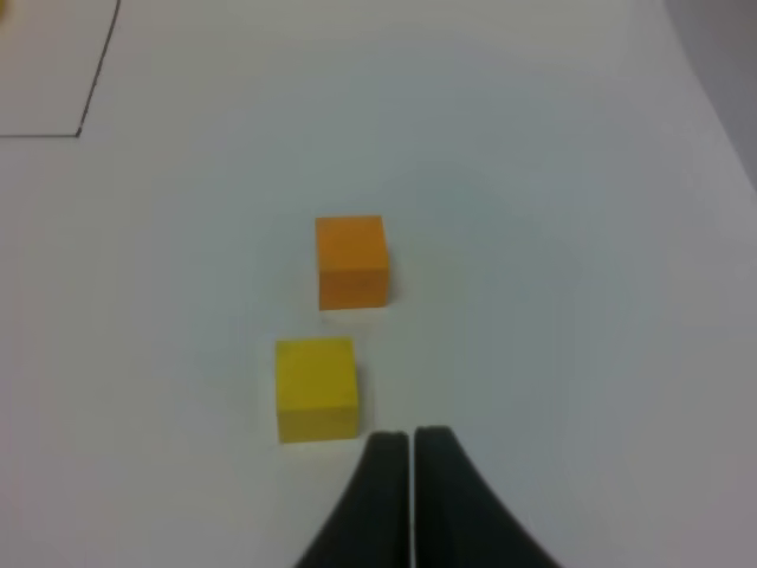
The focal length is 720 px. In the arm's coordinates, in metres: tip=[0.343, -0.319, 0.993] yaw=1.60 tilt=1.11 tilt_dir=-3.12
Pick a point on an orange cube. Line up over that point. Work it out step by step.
Orange cube: at (351, 260)
Where the gripper would land: below the picture
Gap right in the picture ~ -0.003 m
Gap up in the picture ~ 0.223 m
Picture right, in the arm's axes = (cos(yaw), sin(yaw)) = (cos(1.60), sin(1.60)) = (-0.029, 1.000)
Picture up, in the arm's axes = (-sin(yaw), cos(yaw)) = (-1.000, -0.029)
Move = gap right * picture right + gap up * picture up = -0.003 * (-0.029, 1.000) + 0.223 * (-1.000, -0.029) = (-0.223, -0.009) m
New position = tip + move = (0.343, -0.319) + (-0.223, -0.009) = (0.120, -0.328) m
Distance to move = sqrt((-0.223)**2 + (-0.009)**2) = 0.223 m
Lined up before moving (within 0.02 m)? 0.223 >= 0.02, so no
